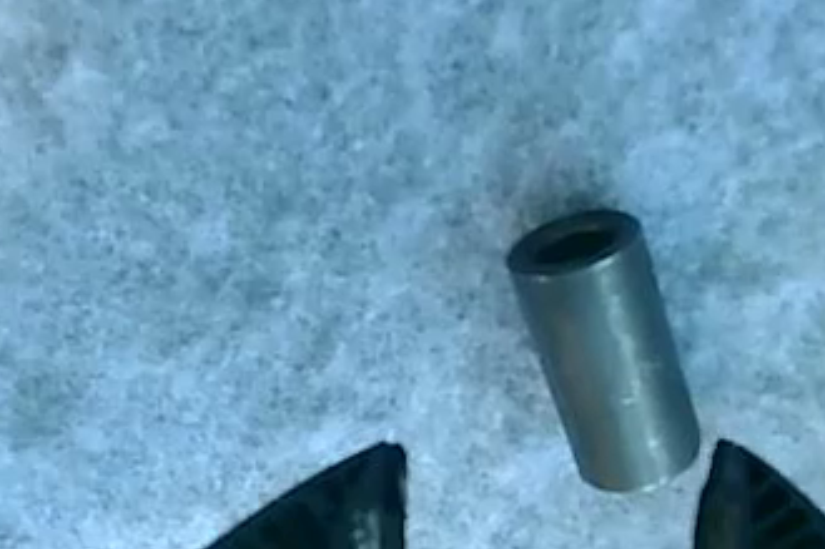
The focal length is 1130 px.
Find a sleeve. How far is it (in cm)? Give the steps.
Pixel: (608, 349)
Edges: (565, 217), (647, 488)
Size in the image = √((647 − 565)² + (488 − 217)²) = 283 px
Physical size ≈ 3.8 cm
Distance = focal length × physical size ÷ size in the image = 1130 × 3.8 ÷ 283 = 15.2 cm
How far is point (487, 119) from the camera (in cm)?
14.4
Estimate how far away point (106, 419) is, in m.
0.17
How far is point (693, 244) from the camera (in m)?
0.15
